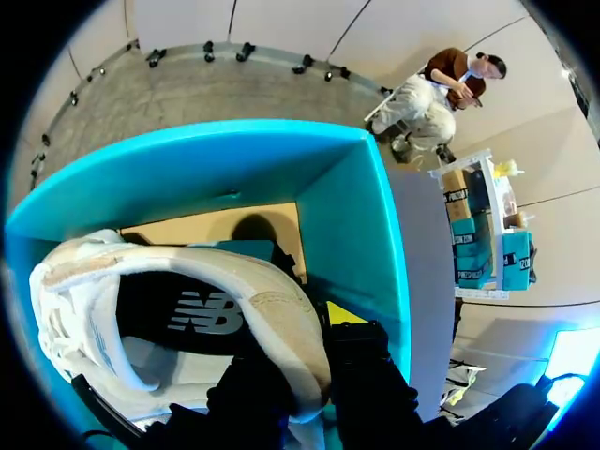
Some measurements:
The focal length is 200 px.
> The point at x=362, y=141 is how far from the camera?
about 9.6 cm
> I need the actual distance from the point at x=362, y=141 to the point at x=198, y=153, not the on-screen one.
about 8.3 cm
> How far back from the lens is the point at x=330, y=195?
about 14.1 cm
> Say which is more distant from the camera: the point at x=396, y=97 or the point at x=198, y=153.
the point at x=396, y=97
